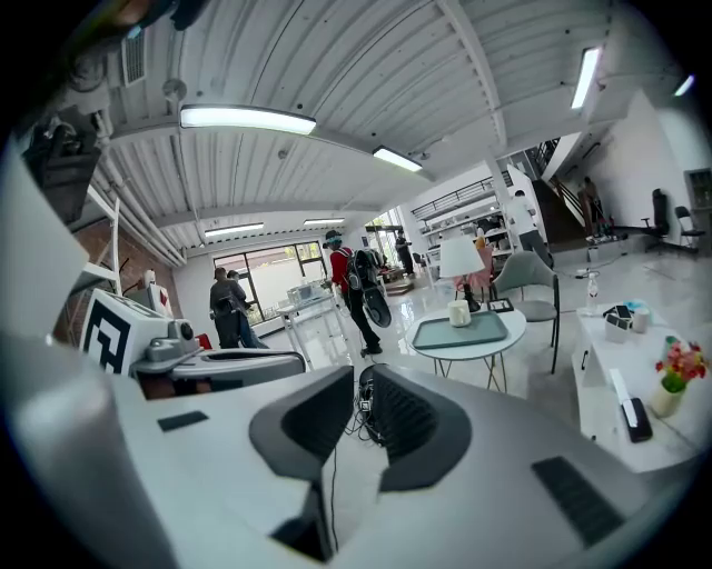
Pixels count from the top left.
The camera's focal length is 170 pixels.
[request] Range to the surface at [324, 350]? Give it in metres. Number only.
[reply] 2.44
[request] Out of the surface at [422, 307] and the surface at [284, 280], which is closer in?
[reply] surface at [422, 307]
[request] Which is nearer to the camera, would you say: the surface at [300, 343] or the surface at [275, 339]?
[reply] surface at [300, 343]
[request] Let me know the depth of the surface at [392, 329]. Give it in metres. Number only.
[reply] 2.58
[request] Say the depth of the surface at [338, 152]. Give it in metres. Number only.
[reply] 2.21
[request] Find the distance between the surface at [392, 329] and the surface at [300, 343]. Give it in metres. Number only.
[reply] 1.39
